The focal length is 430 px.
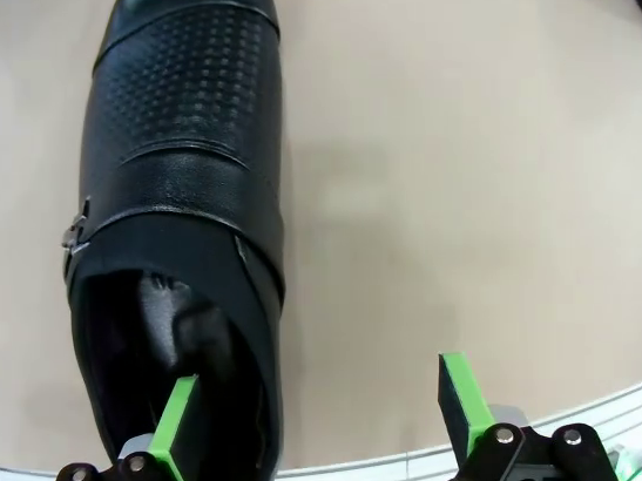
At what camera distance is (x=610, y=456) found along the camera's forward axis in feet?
1.349

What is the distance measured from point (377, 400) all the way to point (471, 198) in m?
0.120

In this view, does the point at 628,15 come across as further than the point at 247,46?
Yes

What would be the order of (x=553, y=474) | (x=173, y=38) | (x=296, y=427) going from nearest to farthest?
1. (x=553, y=474)
2. (x=173, y=38)
3. (x=296, y=427)

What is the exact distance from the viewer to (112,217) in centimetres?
11.6

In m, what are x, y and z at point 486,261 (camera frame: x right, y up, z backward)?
(0.089, -0.011, -0.218)

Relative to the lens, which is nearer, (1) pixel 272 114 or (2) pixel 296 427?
(1) pixel 272 114

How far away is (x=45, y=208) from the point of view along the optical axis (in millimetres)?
190

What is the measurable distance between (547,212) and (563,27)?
0.381ft

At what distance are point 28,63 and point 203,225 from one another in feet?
0.548

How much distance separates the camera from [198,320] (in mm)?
133

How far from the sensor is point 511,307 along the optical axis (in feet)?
0.733

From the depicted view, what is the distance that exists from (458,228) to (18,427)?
29.0cm

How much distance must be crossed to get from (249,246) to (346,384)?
126 mm

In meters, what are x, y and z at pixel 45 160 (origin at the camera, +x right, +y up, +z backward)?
(-0.143, 0.043, -0.187)

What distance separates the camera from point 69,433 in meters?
0.205

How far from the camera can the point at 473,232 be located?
0.707ft

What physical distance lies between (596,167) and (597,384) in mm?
147

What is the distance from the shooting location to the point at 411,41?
0.200 meters

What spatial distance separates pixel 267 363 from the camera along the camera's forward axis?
119 millimetres

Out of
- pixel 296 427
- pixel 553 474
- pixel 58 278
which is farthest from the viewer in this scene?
pixel 296 427

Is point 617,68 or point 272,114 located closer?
point 272,114

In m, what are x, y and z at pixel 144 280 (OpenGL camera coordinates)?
(-0.057, -0.013, -0.130)
